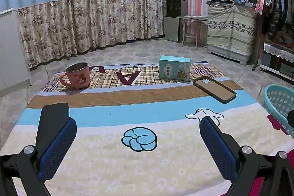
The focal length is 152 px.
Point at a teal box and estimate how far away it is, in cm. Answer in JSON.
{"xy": [175, 68], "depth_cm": 50.5}
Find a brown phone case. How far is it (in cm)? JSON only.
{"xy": [214, 88], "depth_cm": 44.4}
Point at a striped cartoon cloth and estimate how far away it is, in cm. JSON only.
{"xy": [113, 156], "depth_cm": 25.1}
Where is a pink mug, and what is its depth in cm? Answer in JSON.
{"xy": [77, 76], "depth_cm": 44.6}
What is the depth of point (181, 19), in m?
2.68
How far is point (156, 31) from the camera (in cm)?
313.0
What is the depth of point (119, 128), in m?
0.32
